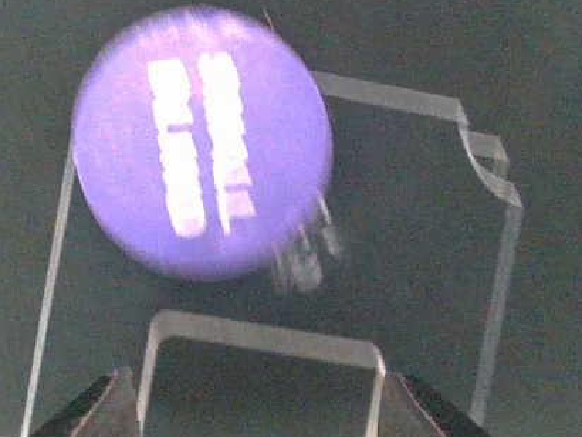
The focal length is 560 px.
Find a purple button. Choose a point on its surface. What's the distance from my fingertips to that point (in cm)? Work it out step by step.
Where the fingertips would meet: at (258, 402), depth ≈ 9.6 cm
Purple button: at (202, 149), depth ≈ 9.9 cm
Ahead = object depth − fingertip depth = 9.9 − 9.6 = 0.3 cm
Right of the fingertips ≈ -1.0 cm
Down from the fingertips ≈ -4.4 cm
Total distance = √(ahead² + right² + down²) = √(0.3² + (-1.0)² + (-4.4)²) = 4.5 cm
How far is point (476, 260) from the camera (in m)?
0.108
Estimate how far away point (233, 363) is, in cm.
10.5
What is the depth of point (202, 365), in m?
0.105
